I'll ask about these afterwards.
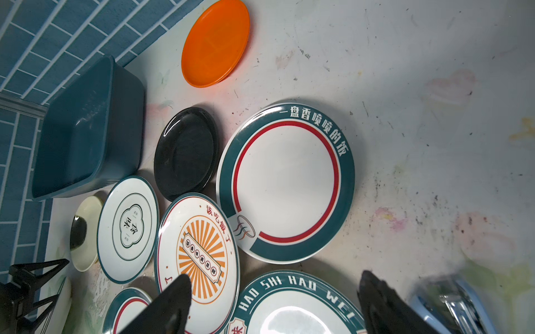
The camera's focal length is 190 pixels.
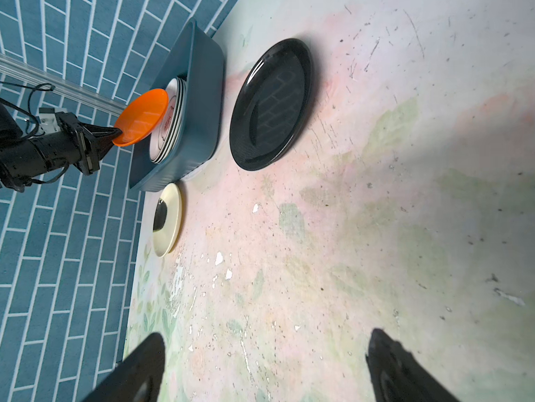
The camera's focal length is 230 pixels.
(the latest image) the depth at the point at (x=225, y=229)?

0.344 m

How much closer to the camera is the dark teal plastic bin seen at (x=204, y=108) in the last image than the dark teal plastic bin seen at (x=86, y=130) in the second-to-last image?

0.144 m

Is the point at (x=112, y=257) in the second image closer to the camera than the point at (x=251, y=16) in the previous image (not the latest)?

No

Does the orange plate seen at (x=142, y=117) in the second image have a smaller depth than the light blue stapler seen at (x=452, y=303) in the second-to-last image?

No

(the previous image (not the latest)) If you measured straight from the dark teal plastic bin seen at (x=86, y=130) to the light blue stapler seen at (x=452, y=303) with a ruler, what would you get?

0.791 m

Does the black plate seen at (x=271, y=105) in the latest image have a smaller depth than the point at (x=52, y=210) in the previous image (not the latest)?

Yes

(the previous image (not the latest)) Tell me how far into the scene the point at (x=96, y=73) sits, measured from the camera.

0.423 m

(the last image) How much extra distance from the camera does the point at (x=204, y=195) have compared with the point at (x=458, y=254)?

0.272 m

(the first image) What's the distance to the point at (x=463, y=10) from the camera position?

0.188 m

